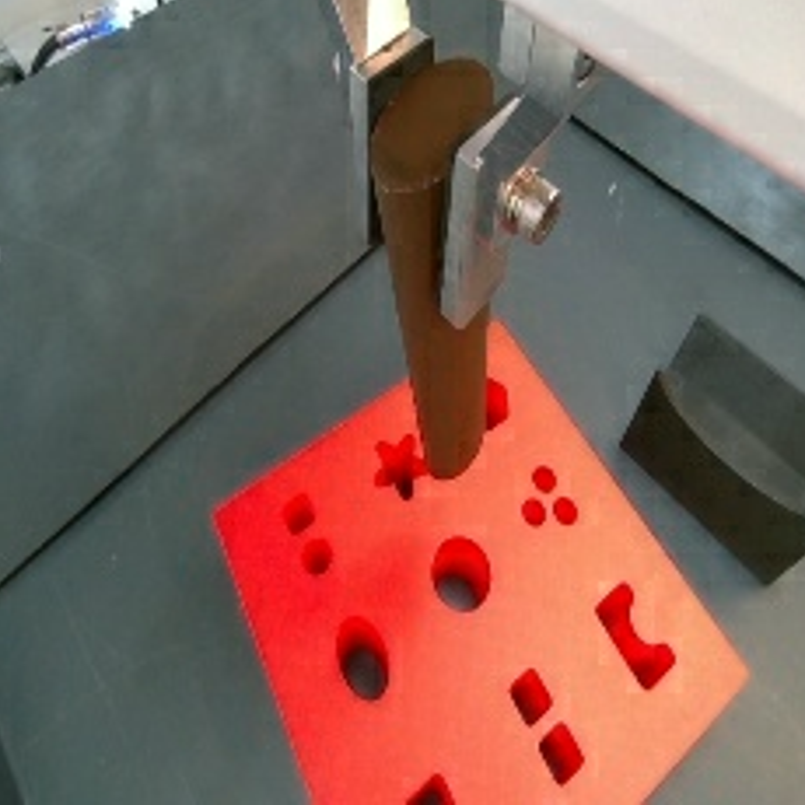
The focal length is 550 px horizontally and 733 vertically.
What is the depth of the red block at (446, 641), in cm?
30.3
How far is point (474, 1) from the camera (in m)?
0.553
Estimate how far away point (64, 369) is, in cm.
38.2
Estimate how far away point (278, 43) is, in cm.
45.2
